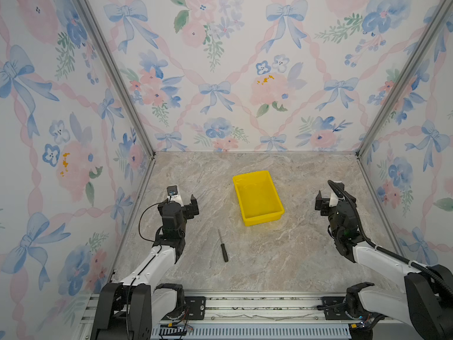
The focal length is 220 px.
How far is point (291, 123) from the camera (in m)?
1.114
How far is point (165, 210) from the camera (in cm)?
66.4
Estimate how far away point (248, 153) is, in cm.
122.2
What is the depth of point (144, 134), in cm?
114.2
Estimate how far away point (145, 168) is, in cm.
122.2
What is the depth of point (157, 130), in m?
1.149
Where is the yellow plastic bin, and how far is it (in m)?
(262, 204), 1.001 m
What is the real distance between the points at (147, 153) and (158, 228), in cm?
48.4
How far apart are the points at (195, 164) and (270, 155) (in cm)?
41.1
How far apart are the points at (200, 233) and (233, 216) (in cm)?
16.0
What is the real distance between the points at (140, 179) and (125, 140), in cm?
24.0
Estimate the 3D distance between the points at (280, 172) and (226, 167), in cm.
28.7
